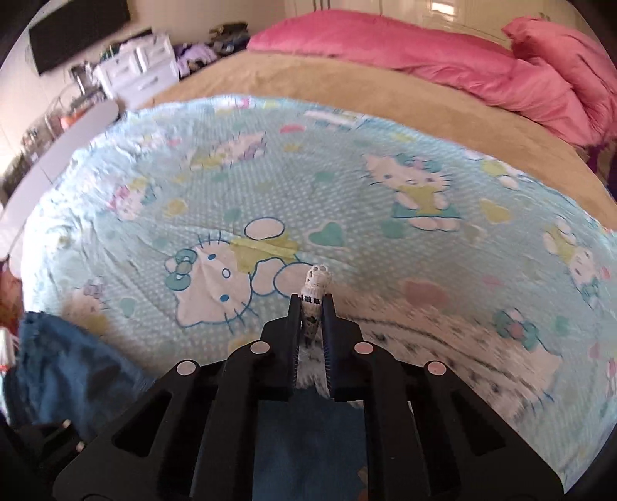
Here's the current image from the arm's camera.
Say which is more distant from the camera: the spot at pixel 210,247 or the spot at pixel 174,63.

The spot at pixel 174,63, I'd say.

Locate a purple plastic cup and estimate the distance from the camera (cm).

This image doesn't seem to have a purple plastic cup in it.

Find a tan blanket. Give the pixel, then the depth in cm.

308,81, 45 cm

